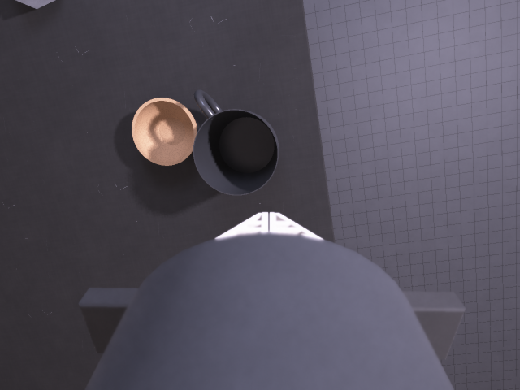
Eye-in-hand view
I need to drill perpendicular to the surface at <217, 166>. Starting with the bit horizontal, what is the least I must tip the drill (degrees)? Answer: Approximately 7°
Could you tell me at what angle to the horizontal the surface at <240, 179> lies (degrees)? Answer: Approximately 83°
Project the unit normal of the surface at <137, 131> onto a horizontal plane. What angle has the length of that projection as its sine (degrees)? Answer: Approximately 72°
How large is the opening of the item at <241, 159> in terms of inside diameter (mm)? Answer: Approximately 92 millimeters
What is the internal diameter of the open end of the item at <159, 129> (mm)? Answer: Approximately 79 millimeters
